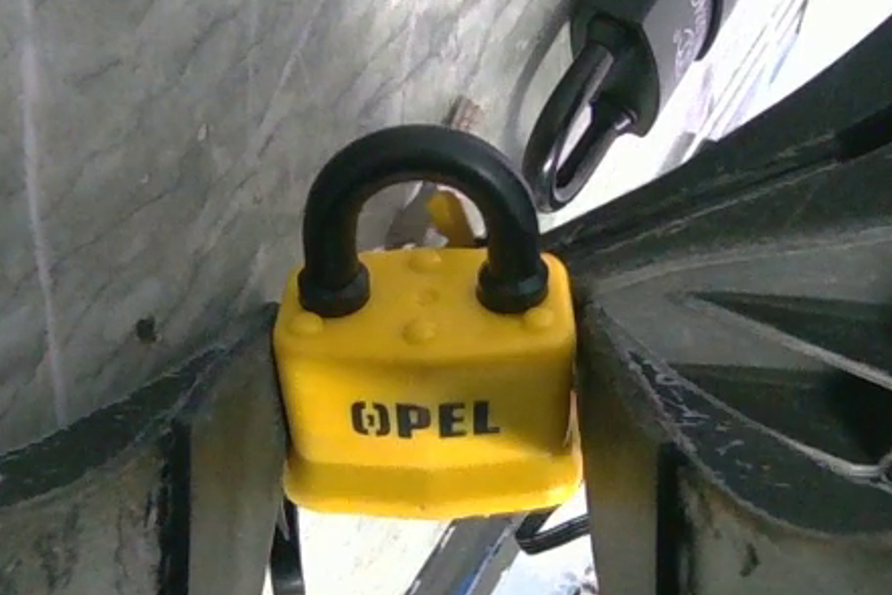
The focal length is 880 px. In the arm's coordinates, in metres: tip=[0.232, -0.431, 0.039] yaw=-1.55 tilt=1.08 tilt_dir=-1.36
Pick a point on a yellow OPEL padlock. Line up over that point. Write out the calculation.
Yellow OPEL padlock: pixel (421, 338)
Spot straight below the gripper: (321, 271)
Error right in the image ≈ -0.018 m (as if seen from straight overhead; perspective puts the point's pixel right of the landing spot)
Error up in the image ≈ 0.018 m (as if seen from straight overhead; perspective puts the point's pixel below the landing spot)
Image right, in the arm's axes = (cos(yaw), sin(yaw)) = (cos(-1.55), sin(-1.55)) = (0.021, -1.000)
Image up, in the arm's axes = (-sin(yaw), cos(yaw)) = (1.000, 0.021)
Move = error right × image right + error up × image up = -0.018 × (0.021, -1.000) + 0.018 × (1.000, 0.021) = (0.018, 0.018) m
Goal = tip + move = (0.232, -0.431) + (0.018, 0.018) = (0.250, -0.413) m
Distance to move = √(0.018² + 0.018²) = 0.025 m
Lined up to begin with (within 0.02 m)? 0.025 ≥ 0.02, so no
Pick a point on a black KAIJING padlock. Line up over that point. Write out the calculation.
Black KAIJING padlock: pixel (654, 5)
Spot straight below the gripper: (321, 271)
Error right in the image ≈ 0.098 m
Error up in the image ≈ 0.016 m
Image right, in the arm's axes = (cos(yaw), sin(yaw)) = (cos(-1.55), sin(-1.55)) = (0.021, -1.000)
Image up, in the arm's axes = (-sin(yaw), cos(yaw)) = (1.000, 0.021)
Move = error right × image right + error up × image up = 0.098 × (0.021, -1.000) + 0.016 × (1.000, 0.021) = (0.018, -0.098) m
Goal = tip + move = (0.232, -0.431) + (0.018, -0.098) = (0.250, -0.529) m
Distance to move = √(0.018² + (-0.098)²) = 0.100 m
Lined up to begin with (within 0.02 m)? 0.100 ≥ 0.02, so no
